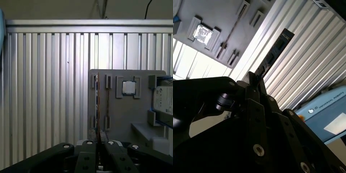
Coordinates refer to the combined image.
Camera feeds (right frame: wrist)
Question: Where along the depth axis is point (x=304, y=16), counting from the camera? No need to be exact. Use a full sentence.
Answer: The distance between the camera and point (x=304, y=16) comes out to 339 mm.

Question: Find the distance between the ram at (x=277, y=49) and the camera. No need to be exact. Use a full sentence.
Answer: The ram at (x=277, y=49) is at a depth of 131 mm.

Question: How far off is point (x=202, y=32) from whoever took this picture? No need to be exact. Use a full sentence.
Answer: Along the camera's viewing axis, point (x=202, y=32) is 316 mm out.

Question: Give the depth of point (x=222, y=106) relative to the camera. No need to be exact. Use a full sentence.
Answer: In this image, the depth of point (x=222, y=106) is roughly 103 mm.

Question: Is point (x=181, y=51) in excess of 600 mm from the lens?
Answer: no

